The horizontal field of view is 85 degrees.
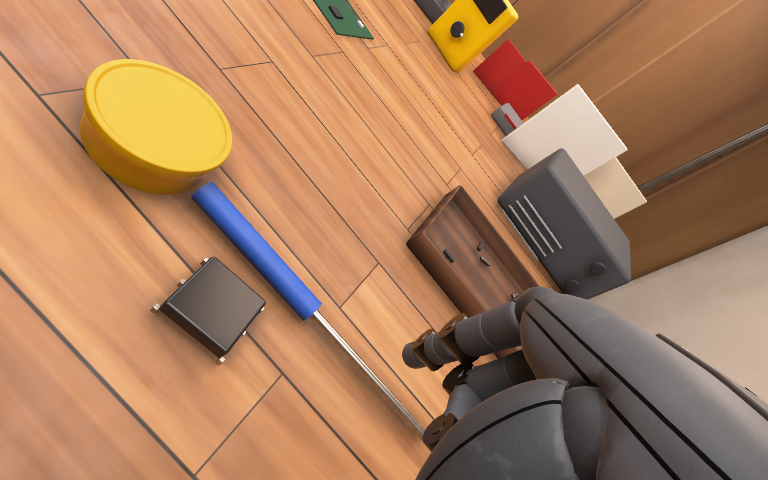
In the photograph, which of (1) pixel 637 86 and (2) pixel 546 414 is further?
(1) pixel 637 86

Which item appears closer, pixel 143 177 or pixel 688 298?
pixel 143 177

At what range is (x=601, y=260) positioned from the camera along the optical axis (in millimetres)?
823

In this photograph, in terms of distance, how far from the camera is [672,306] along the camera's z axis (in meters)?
1.60

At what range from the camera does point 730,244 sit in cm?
167.4

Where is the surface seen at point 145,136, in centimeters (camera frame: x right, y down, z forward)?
(-18.7, -8.1, 32.9)

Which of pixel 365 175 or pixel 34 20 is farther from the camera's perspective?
pixel 365 175

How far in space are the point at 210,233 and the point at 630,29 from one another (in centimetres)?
174.6

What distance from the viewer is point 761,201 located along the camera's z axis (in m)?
1.60

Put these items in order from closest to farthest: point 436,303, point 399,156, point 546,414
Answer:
1. point 546,414
2. point 436,303
3. point 399,156

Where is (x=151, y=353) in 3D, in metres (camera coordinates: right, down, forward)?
(-0.165, 0.081, 0.298)

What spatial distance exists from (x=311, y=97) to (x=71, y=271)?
398mm

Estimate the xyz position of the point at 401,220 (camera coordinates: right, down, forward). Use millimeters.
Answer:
(25, -28, 603)

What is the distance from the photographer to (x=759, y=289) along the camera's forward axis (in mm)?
1394

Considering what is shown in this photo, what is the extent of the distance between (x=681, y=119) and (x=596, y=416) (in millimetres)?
1937

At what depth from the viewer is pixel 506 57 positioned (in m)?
1.22

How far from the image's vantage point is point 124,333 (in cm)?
29.2

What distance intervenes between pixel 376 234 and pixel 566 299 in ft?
1.47

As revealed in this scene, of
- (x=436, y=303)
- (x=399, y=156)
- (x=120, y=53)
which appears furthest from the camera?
(x=399, y=156)

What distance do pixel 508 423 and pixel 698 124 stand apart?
1.96 m

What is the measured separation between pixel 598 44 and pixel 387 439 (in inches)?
67.69

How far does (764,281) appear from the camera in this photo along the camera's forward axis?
1407 millimetres

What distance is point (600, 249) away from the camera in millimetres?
817
